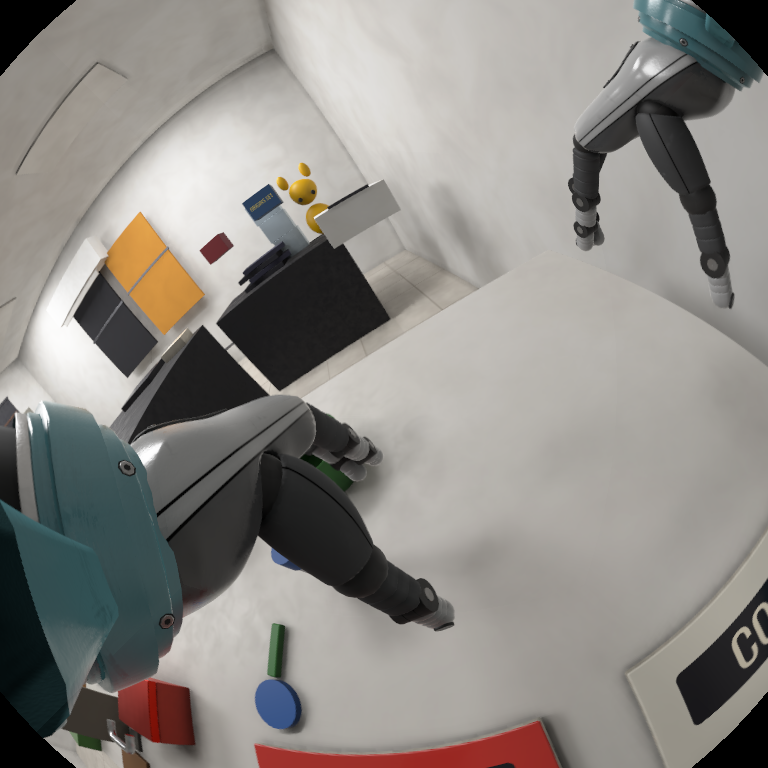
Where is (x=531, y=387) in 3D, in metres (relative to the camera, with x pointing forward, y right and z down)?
(0.278, 0.151, 0.004)

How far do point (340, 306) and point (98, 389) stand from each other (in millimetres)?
4267

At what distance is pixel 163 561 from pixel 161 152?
3921mm

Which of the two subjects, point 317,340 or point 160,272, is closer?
point 317,340

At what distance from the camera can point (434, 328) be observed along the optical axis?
1.432 feet

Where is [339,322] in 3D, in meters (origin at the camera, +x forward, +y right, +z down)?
(2.084, -0.320, -0.442)

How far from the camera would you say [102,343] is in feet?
8.660

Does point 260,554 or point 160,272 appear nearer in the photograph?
point 260,554

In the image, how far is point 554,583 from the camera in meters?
0.150

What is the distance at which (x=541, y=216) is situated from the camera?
817 millimetres

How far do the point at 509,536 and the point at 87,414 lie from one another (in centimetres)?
24.7

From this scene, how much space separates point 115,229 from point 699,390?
4.357 meters

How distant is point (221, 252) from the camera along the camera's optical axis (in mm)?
1694

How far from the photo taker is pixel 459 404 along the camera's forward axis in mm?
313

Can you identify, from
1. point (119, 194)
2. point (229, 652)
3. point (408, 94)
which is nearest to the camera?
point (229, 652)

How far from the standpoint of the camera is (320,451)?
18.7 centimetres

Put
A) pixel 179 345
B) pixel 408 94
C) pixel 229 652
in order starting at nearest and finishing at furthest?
pixel 229 652
pixel 408 94
pixel 179 345

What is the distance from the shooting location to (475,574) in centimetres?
18.6

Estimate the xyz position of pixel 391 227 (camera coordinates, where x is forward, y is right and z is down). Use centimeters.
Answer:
(305.6, 8.5, -178.2)

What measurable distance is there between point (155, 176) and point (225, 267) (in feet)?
4.836

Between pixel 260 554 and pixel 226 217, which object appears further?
pixel 226 217

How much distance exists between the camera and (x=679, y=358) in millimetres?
191

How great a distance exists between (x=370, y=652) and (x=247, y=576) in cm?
18.8
